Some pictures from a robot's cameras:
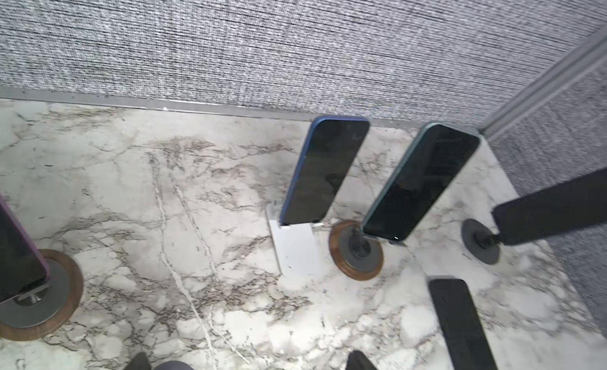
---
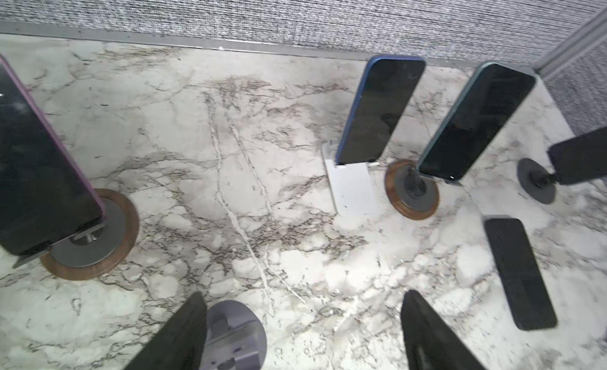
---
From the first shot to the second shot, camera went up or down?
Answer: down
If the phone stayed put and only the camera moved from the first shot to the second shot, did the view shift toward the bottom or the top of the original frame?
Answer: the bottom
